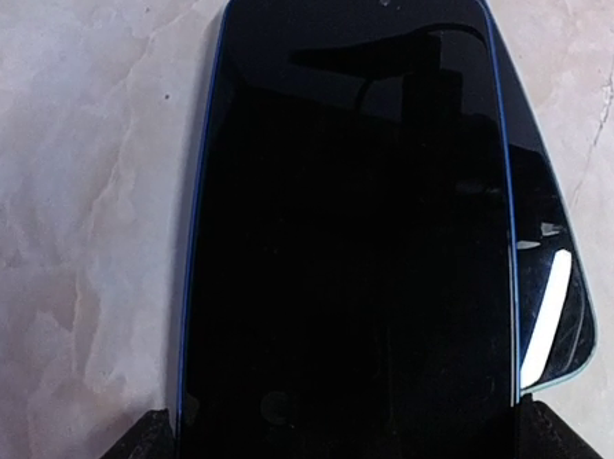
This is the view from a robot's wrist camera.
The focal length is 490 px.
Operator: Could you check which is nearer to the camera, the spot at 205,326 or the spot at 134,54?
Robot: the spot at 205,326
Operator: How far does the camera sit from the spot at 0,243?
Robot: 4.4 inches
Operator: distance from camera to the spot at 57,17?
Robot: 5.2 inches
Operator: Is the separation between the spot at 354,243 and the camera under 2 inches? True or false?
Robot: false
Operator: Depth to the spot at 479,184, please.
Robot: 4.2 inches
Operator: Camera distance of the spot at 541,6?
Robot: 5.8 inches
